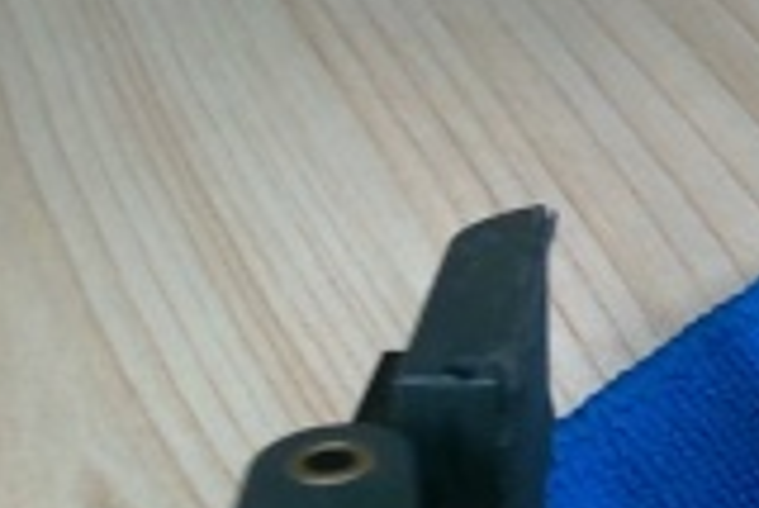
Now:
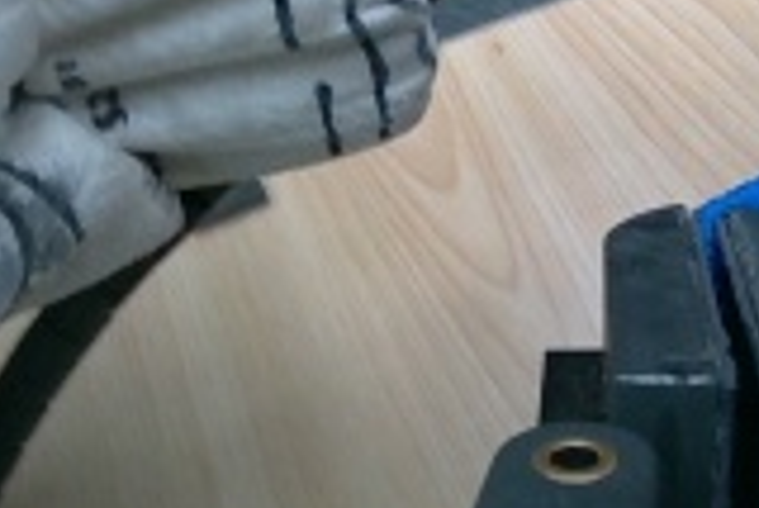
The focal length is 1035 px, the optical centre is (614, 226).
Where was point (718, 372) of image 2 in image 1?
on the gripper
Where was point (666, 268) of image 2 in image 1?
on the gripper
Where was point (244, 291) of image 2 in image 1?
out of view
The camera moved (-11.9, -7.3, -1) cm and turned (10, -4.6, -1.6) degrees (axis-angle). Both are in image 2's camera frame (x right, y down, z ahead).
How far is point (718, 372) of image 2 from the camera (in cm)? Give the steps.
Same point in image 1: it moves with the camera, so can't triangulate
Estimated depth ≈ 7.8 cm
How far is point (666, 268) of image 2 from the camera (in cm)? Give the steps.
Same point in image 1: it moves with the camera, so can't triangulate
Estimated depth ≈ 9.5 cm
